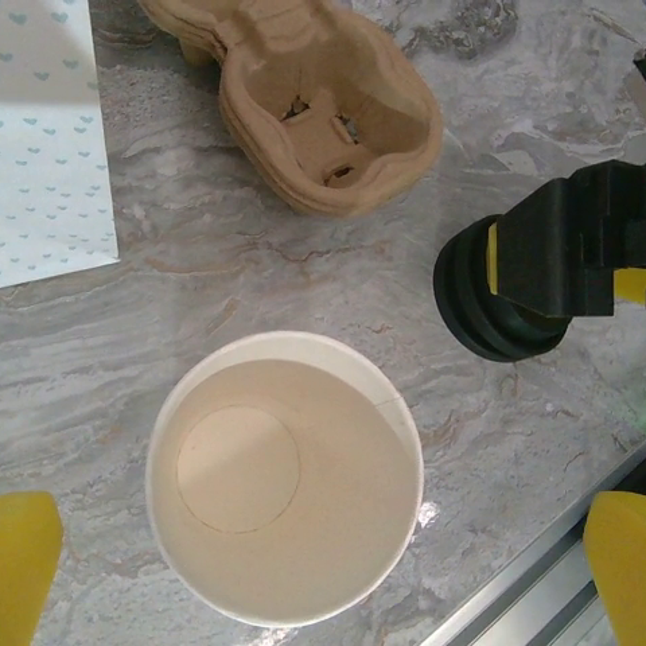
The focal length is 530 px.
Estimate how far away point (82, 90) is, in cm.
14.4
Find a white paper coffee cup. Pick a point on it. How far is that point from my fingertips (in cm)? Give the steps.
Where the fingertips would meet: at (322, 522), depth ≈ 9.3 cm
White paper coffee cup: at (285, 478), depth ≈ 26.4 cm
Ahead = object depth − fingertip depth = 26.4 − 9.3 = 17.1 cm
Right of the fingertips ≈ -1.6 cm
Down from the fingertips ≈ 4.2 cm
Straight-line distance = √(ahead² + right² + down²) = √(17.1² + (-1.6)² + 4.2²) = 17.7 cm
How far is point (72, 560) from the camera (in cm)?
23.3
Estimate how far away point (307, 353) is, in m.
0.183
